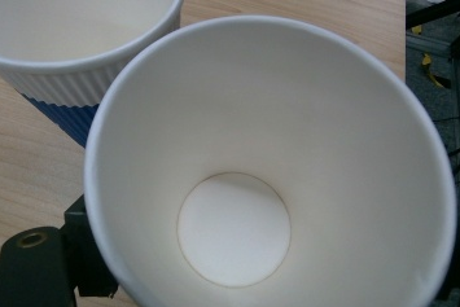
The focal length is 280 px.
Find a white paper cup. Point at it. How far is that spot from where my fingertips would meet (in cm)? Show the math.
Where the fingertips would meet: at (247, 171), depth ~ 11.2 cm
White paper cup: at (270, 185), depth ~ 13.5 cm
Ahead = object depth - fingertip depth = 13.5 - 11.2 = 2.3 cm
Right of the fingertips ~ 1.3 cm
Down from the fingertips ~ 0.8 cm
Distance = sqrt(ahead**2 + right**2 + down**2) = sqrt(2.3**2 + 1.3**2 + 0.8**2) = 2.8 cm
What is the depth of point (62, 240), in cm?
6.0
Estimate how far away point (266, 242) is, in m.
0.120
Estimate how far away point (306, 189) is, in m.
0.108
